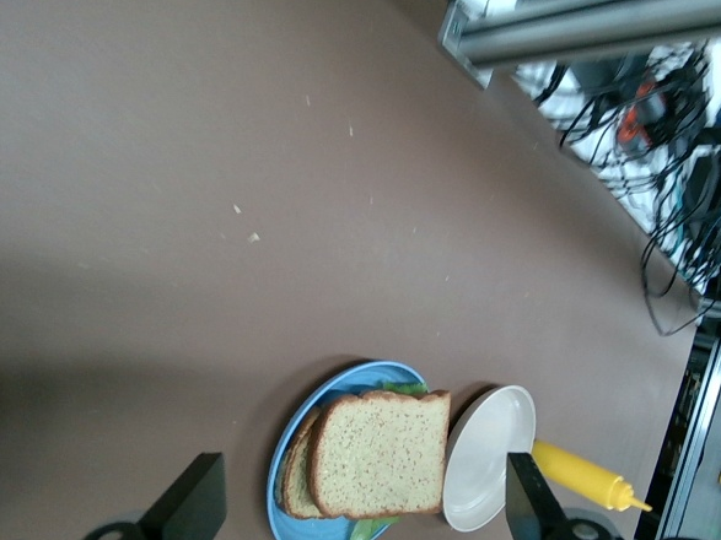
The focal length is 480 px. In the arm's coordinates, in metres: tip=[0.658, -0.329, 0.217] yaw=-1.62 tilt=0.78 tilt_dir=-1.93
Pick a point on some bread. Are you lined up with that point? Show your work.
Bread: pixel (377, 442)
Spot straight below the gripper: (156, 307)
Offset right in the picture ≈ 0.154 m
Offset up in the picture ≈ -0.165 m
Picture right, in the arm's axes = (cos(yaw), sin(yaw)) = (cos(-1.62), sin(-1.62)) = (-0.049, -0.999)
Picture up, in the arm's axes = (-sin(yaw), cos(yaw)) = (0.999, -0.049)
Move = offset right · picture right + offset up · picture up = 0.154 · (-0.049, -0.999) + (-0.165) · (0.999, -0.049) = (-0.172, -0.146) m
New position = tip + move = (0.658, -0.329) + (-0.172, -0.146) = (0.486, -0.475) m
Length of the move = √((-0.172)² + (-0.146)²) = 0.226 m
Lined up (within 0.02 m)? 0.226 ≥ 0.02, so no
